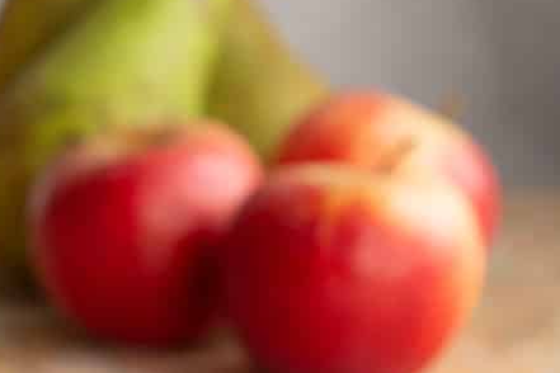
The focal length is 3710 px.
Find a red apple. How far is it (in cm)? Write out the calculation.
Pixel: (351, 277)
Endpoints: (225, 302), (485, 249)
Size in the image = sqrt((485 - 225)^2 + (302 - 249)^2) = 265 px
Physical size: about 6.3 cm
Distance = focal length * physical size / size in the image = 3710 * 6.3 / 265 = 88.2 cm
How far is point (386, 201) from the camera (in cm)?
88.7
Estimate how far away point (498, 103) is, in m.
1.294
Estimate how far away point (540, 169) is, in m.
1.301
